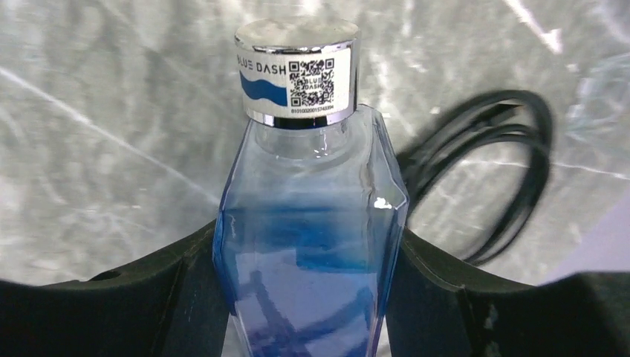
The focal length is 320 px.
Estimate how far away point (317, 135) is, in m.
0.091
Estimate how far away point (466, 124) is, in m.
0.208
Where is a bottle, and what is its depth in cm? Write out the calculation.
Location: (316, 200)
Opposite edges: (227, 180), (407, 199)
Apparent span = √((407 - 227)² + (199 - 180)²) = 181 px
Real span ≈ 5.2 cm
Depth = focal length · real span / apparent span = 320 · 5.2 / 181 = 9.2 cm
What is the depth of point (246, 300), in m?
0.098
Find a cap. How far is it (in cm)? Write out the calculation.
Location: (296, 50)
Opposite edges: (240, 72), (357, 72)
Apparent span = 357 - 240 = 117 px
Real span ≈ 3.1 cm
Depth = focal length · real span / apparent span = 320 · 3.1 / 117 = 8.5 cm
